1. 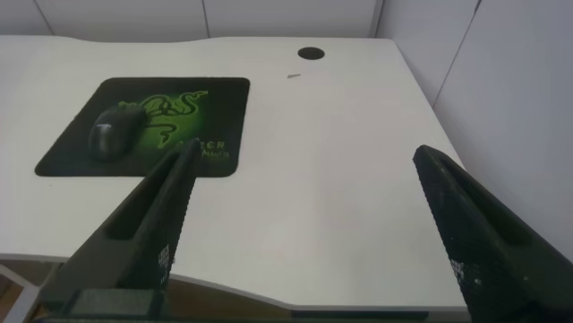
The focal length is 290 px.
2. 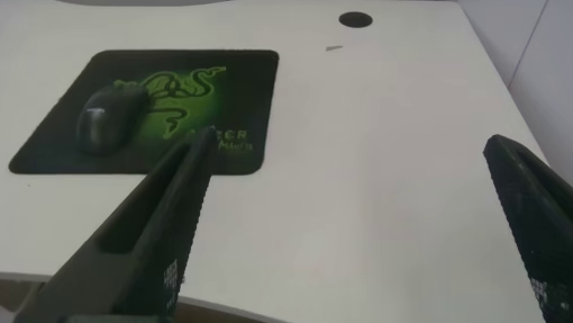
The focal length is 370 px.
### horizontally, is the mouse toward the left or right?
left

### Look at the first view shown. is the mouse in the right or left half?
left

